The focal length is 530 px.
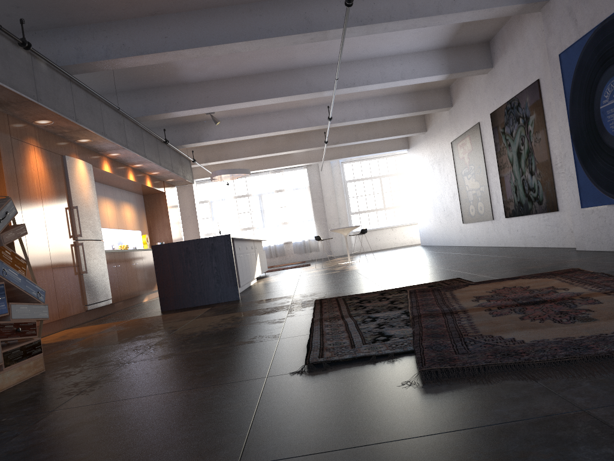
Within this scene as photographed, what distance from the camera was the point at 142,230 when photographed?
12633mm

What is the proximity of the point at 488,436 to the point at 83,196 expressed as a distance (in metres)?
7.80

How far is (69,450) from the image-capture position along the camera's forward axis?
204 centimetres

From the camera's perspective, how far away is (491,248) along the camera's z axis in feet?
35.9

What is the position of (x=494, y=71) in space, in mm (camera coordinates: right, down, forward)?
(3149, -3245, 10122)

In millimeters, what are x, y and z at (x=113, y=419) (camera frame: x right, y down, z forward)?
(-971, 794, 2383)

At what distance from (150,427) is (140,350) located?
7.29ft

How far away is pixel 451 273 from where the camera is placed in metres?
6.90

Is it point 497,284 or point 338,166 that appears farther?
point 338,166

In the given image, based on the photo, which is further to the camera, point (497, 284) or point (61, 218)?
point (61, 218)

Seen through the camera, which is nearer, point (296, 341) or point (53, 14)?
point (296, 341)

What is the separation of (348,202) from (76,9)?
15.7 meters

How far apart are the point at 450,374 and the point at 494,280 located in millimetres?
3309

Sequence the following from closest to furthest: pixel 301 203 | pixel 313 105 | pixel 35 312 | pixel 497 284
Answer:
pixel 35 312 → pixel 497 284 → pixel 313 105 → pixel 301 203

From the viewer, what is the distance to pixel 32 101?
6043 mm

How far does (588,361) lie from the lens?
218 centimetres

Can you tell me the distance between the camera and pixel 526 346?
8.08ft

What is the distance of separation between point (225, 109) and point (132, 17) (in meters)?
3.33

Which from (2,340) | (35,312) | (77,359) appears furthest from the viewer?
(77,359)

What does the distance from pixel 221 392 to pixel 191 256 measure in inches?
209

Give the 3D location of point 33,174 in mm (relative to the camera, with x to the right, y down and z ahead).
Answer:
(-3767, -860, 6749)

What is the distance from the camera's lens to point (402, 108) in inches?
514

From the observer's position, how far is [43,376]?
3.77 m
